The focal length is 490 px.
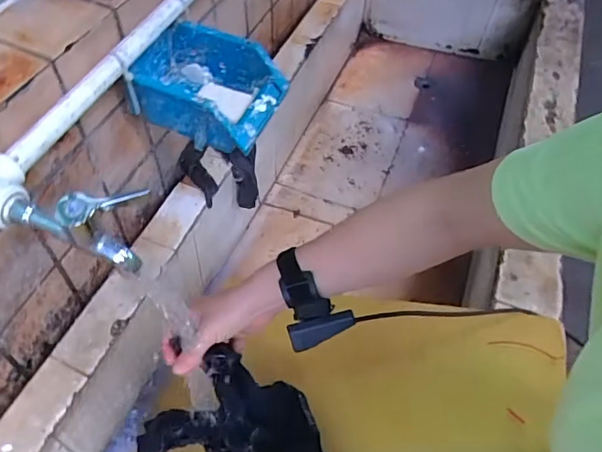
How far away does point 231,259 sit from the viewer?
0.85 meters

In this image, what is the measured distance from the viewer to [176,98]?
51.3cm

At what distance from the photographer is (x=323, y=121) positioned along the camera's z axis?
1.10 metres

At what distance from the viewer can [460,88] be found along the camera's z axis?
1170 mm

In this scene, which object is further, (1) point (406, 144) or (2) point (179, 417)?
(1) point (406, 144)

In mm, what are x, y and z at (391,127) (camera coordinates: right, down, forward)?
(191, -220, 1093)

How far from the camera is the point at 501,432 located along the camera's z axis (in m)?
0.53

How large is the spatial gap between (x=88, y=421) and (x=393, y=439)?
344 mm

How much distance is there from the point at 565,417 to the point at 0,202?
16.16 inches

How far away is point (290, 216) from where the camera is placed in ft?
3.04

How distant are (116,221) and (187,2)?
11.75 inches

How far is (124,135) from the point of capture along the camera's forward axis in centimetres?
58.0

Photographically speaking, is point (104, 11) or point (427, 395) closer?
point (104, 11)

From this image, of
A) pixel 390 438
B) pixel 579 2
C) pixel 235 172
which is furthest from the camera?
pixel 579 2

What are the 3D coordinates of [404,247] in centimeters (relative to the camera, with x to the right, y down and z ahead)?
(8.9, 1.8, 45.4)

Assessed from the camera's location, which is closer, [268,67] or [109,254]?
[109,254]

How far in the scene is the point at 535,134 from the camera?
806mm

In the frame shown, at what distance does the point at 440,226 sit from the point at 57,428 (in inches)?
17.17

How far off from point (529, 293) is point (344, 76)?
28.53 inches

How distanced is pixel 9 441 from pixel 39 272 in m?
0.17

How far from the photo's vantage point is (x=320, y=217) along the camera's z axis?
0.93m

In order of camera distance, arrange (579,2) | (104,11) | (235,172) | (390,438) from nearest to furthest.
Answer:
1. (104,11)
2. (390,438)
3. (235,172)
4. (579,2)

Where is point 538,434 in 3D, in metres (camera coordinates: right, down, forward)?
(0.219, 0.194, 0.514)
